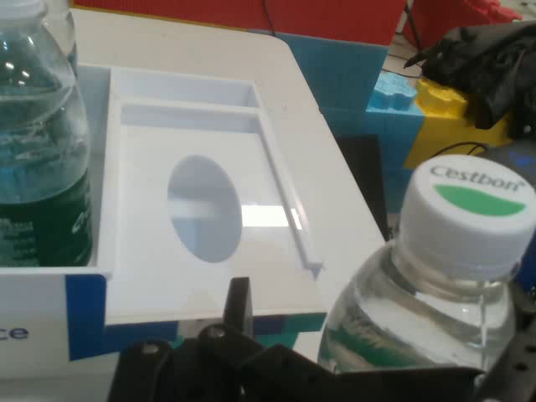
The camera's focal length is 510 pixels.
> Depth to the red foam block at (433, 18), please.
2391 mm.
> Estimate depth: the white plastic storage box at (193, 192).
299 mm.
